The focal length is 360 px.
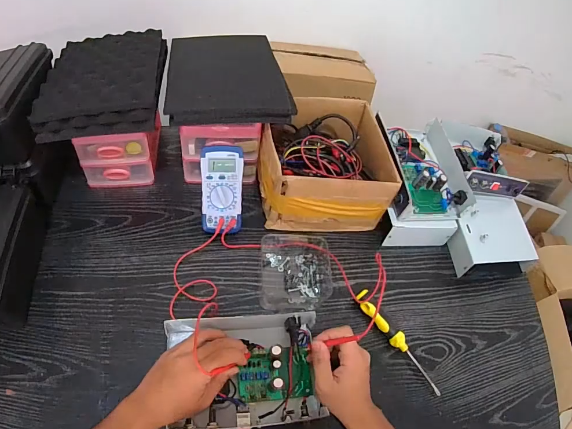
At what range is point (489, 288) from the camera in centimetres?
61.8

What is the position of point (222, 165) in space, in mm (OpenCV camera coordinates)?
(-99, -79, 552)

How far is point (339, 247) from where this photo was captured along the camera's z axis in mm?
601

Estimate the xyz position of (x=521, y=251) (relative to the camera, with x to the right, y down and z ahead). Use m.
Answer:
(0.502, 0.068, 0.626)

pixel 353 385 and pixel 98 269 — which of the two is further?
pixel 98 269

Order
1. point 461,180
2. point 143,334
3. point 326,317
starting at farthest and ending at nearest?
point 461,180
point 326,317
point 143,334

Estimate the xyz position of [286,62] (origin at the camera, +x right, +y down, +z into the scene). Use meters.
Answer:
(0.013, -0.435, 0.952)

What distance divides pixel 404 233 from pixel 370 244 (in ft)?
0.213

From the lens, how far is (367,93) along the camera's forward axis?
0.951 m

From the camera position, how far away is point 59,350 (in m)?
0.412

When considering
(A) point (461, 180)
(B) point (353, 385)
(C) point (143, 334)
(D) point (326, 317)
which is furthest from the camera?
(A) point (461, 180)

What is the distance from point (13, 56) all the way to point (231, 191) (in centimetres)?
45.3

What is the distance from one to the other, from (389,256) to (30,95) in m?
0.673

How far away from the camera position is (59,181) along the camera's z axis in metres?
0.573

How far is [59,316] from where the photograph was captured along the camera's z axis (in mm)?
444

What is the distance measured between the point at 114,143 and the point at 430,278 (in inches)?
23.48

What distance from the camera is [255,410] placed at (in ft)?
1.311

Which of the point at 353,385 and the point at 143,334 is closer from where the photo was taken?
the point at 353,385

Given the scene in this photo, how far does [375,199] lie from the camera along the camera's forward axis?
0.550 metres

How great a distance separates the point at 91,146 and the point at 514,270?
34.52 inches

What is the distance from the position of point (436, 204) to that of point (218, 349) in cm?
44.6

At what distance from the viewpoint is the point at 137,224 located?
0.570m
